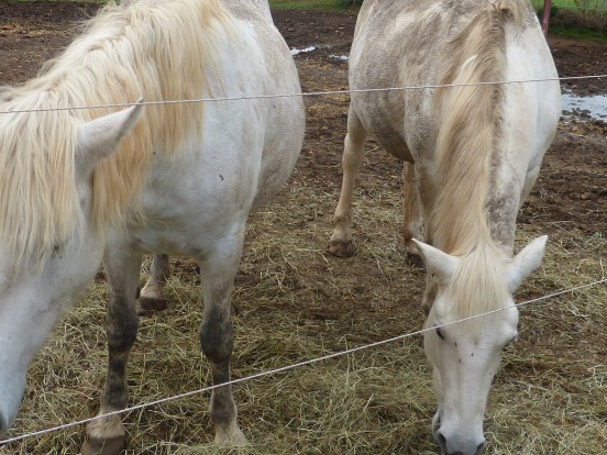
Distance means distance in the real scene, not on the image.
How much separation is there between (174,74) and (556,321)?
114 inches

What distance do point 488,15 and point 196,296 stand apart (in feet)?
7.24

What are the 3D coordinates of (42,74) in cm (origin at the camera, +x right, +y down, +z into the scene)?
(-82, -48, 197)

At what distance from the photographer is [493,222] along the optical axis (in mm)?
2566

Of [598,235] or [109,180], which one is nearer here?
[109,180]

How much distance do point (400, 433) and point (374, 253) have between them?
1.91 m

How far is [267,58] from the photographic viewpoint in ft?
9.57

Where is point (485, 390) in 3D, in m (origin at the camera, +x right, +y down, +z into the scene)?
(0.63, 0.57, 2.46)

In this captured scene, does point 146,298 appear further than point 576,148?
No

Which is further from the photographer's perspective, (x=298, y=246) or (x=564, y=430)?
(x=298, y=246)

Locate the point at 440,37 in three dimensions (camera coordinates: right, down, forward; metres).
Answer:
(0.70, -0.98, 3.38)

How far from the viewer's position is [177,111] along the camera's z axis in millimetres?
2030

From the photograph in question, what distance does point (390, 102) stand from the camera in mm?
3821

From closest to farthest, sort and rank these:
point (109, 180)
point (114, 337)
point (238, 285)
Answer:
point (109, 180), point (114, 337), point (238, 285)

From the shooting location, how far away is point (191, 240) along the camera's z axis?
2408 mm

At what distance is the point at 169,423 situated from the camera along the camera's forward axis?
2.88 meters

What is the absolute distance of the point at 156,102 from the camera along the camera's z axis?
6.31ft

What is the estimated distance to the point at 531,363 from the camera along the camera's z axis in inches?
140

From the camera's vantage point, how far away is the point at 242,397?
3.09 m

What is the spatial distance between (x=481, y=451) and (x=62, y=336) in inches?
79.8

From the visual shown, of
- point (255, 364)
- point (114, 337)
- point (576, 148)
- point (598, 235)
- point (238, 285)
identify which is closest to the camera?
point (114, 337)

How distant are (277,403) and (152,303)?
1.06 metres

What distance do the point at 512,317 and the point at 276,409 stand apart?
1.17 meters
